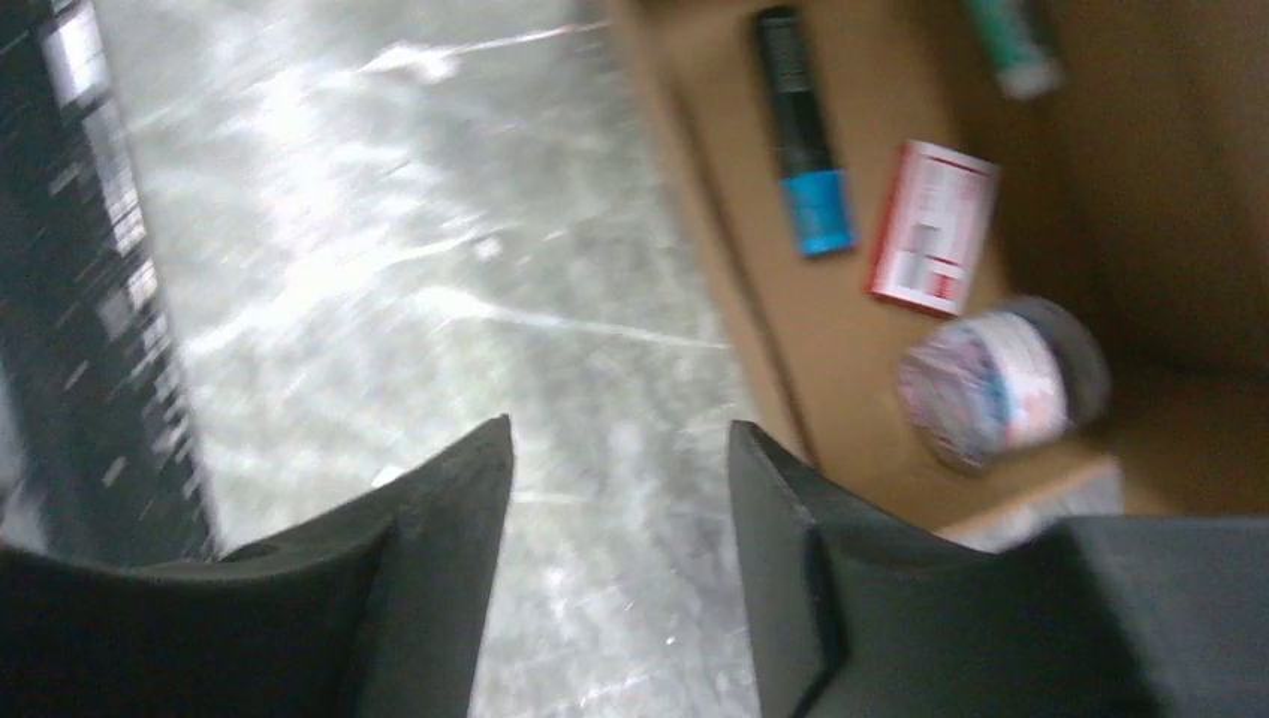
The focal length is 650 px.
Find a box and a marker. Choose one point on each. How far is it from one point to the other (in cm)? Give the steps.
Box: at (1085, 150), depth ~ 28.8 cm
Marker: at (813, 175), depth ~ 27.3 cm
Gap across the image ~ 12.8 cm
Depth gap = 28.8 - 27.3 = 1.5 cm
Straight-line distance = sqrt(gap across the image**2 + depth gap**2) = sqrt(12.8**2 + 1.5**2) = 12.9 cm
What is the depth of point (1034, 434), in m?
0.25
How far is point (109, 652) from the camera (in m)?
0.04
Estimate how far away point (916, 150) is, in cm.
28.2
